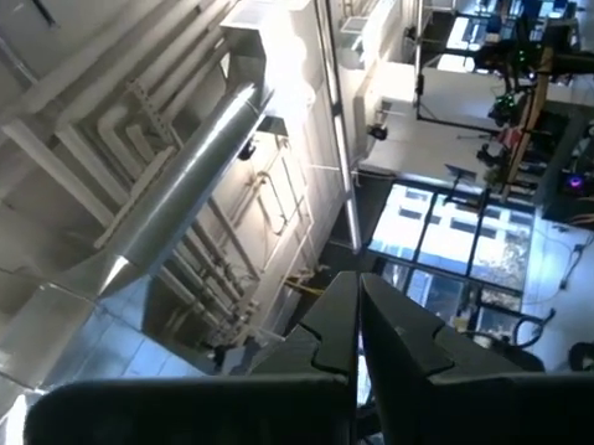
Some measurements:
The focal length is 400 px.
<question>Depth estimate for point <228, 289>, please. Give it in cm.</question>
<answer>400.1 centimetres</answer>
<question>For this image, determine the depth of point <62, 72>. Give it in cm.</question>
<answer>214.3 centimetres</answer>
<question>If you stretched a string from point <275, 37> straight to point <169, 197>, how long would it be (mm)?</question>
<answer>1508 millimetres</answer>
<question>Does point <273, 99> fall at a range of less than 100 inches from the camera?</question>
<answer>no</answer>
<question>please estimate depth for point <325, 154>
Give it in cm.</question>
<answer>495.7 centimetres</answer>
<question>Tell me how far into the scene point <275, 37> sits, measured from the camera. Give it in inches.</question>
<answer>121.3 inches</answer>
